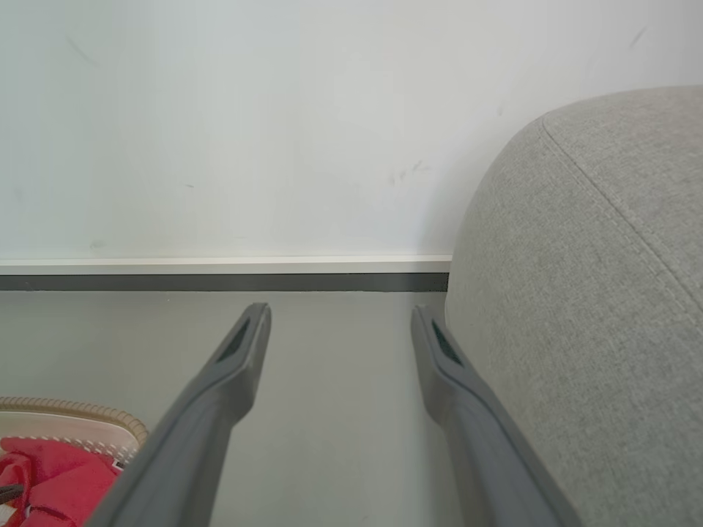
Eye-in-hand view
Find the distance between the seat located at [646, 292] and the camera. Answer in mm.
Somewhere near 145 millimetres.
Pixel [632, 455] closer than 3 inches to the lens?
nope
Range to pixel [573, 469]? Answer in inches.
About 6 inches.
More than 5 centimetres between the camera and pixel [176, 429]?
yep
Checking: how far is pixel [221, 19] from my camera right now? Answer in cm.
Looks like 37 centimetres.
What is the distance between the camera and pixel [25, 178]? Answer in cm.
Approximately 49 centimetres.
